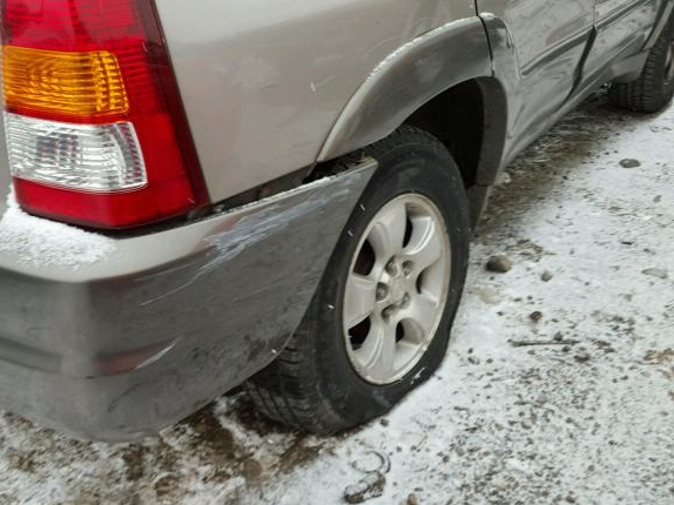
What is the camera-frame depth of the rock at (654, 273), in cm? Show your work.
Edges: (641, 271), (668, 276)
Real size across the view ≈ 9.6 cm
Size in the image = √((668 - 641)² + (276 - 271)²) = 27 px
Focal length ≈ 740 px
Distance = focal length · real size / size in the image = 740 · 9.6 / 27 = 263.1 cm
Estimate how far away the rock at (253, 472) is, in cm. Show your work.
Edges: (252, 457), (252, 484)
Real size across the view ≈ 7.3 cm
Size in the image = 484 - 457 = 27 px
Distance = focal length · real size / size in the image = 740 · 7.3 / 27 = 200.1 cm
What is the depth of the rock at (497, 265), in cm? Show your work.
Edges: (485, 264), (512, 264)
Real size across the view ≈ 9.9 cm
Size in the image = 512 - 485 = 27 px
Distance = focal length · real size / size in the image = 740 · 9.9 / 27 = 271.3 cm
